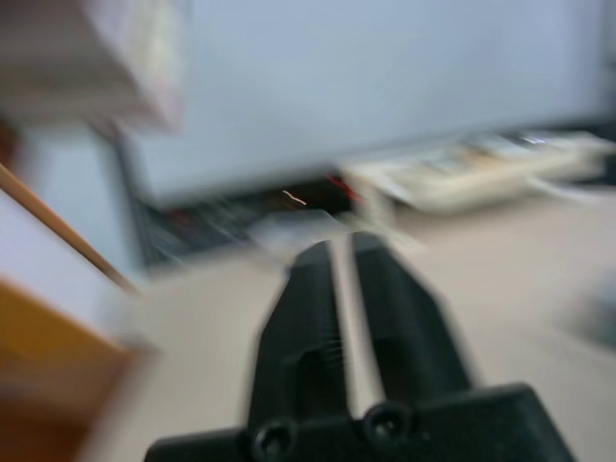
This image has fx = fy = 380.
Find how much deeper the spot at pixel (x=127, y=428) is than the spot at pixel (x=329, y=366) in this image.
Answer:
15.6 cm.
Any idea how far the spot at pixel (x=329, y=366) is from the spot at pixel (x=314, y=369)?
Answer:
0.3 cm.
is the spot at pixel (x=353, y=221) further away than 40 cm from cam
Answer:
Yes.
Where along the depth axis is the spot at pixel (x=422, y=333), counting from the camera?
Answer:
7.0 cm.
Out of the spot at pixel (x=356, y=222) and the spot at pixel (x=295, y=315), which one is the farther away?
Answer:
The spot at pixel (x=356, y=222).
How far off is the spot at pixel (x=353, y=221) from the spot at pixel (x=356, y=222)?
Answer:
0.6 cm.
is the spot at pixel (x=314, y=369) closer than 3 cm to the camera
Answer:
No.
